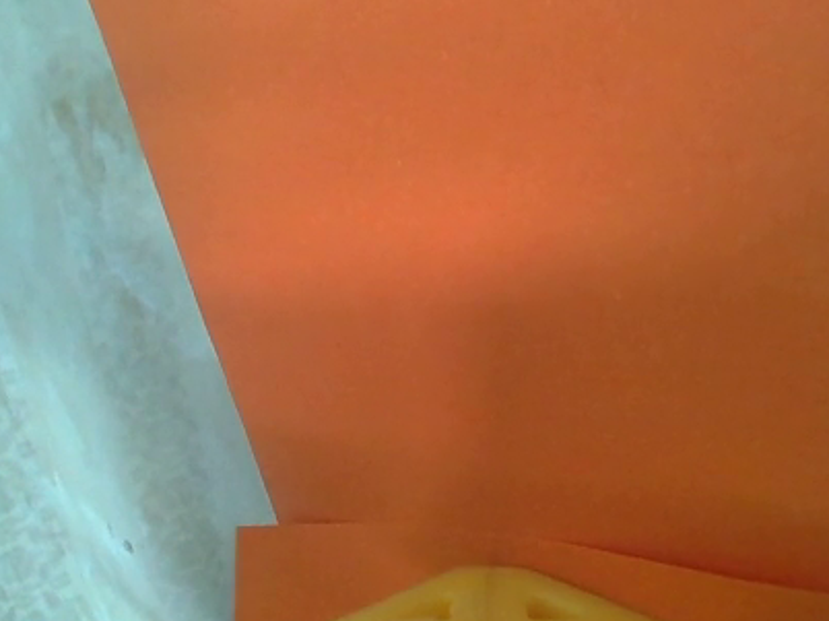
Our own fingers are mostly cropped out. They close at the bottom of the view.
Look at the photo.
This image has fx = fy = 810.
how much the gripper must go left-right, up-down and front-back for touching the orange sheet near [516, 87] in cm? Right 0.2 centimeters, up 5.8 centimeters, forward 0.5 centimeters.
